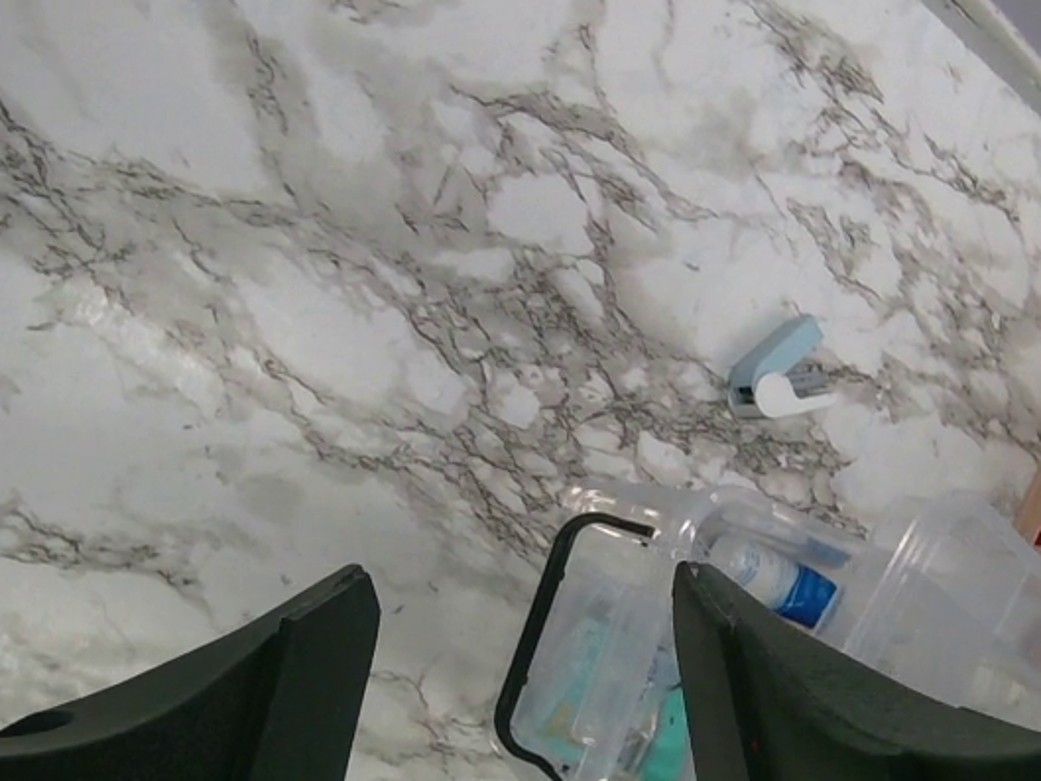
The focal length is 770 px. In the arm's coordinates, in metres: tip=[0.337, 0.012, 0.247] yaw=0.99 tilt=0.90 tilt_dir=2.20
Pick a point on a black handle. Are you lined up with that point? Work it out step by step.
Black handle: at (516, 679)
Spot straight below the gripper: (340, 497)
Error right in the image ≈ 0.061 m
Error up in the image ≈ -0.075 m
Image right, in the arm's axes = (cos(yaw), sin(yaw)) = (cos(0.99), sin(0.99)) = (0.549, 0.836)
Image up, in the arm's axes = (-sin(yaw), cos(yaw)) = (-0.836, 0.549)
Move = error right × image right + error up × image up = 0.061 × (0.549, 0.836) + (-0.075) × (-0.836, 0.549) = (0.096, 0.010) m
New position = tip + move = (0.337, 0.012) + (0.096, 0.010) = (0.433, 0.022) m
Distance to move = √(0.096² + 0.010²) = 0.097 m
Lined up (within 0.02 m)? 0.097 ≥ 0.02, so no
